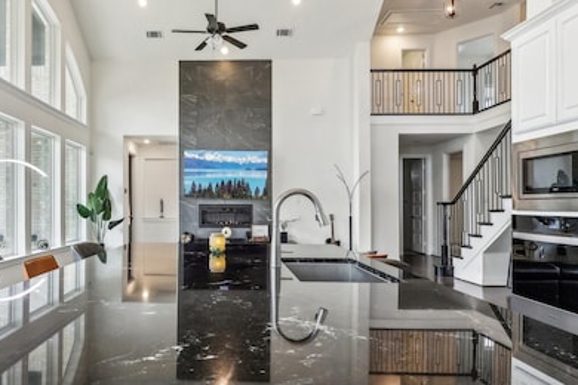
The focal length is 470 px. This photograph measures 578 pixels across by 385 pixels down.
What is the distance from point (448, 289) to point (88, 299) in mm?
1181

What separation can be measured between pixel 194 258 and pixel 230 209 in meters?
5.30

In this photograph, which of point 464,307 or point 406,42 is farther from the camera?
point 406,42

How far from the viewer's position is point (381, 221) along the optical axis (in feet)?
27.1

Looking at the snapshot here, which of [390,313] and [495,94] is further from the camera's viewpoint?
[495,94]

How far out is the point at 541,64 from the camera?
3.25 metres

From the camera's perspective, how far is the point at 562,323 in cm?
299

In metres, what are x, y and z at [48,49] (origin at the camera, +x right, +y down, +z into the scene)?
(-3.27, -1.95, 6.05)

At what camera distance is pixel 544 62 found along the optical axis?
10.6 ft

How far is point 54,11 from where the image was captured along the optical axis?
5.94m

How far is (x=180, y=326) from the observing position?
1031 millimetres

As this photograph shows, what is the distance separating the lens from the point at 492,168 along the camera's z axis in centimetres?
709

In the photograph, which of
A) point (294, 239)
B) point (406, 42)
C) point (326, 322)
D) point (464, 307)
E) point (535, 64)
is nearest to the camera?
point (326, 322)

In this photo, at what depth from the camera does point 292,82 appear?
819 centimetres

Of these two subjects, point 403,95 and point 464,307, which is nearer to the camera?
point 464,307

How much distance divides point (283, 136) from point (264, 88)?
902mm

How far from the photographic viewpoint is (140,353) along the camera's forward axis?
0.80 m

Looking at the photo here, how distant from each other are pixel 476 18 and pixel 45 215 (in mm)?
8286

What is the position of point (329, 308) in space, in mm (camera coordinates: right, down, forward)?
(105, 319, 1288)

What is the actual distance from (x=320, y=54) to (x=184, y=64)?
2295 mm

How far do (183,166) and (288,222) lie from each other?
6.66 ft

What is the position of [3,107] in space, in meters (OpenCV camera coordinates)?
(-2.85, -0.86, 4.36)

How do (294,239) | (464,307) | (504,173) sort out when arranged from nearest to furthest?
(464,307) → (504,173) → (294,239)
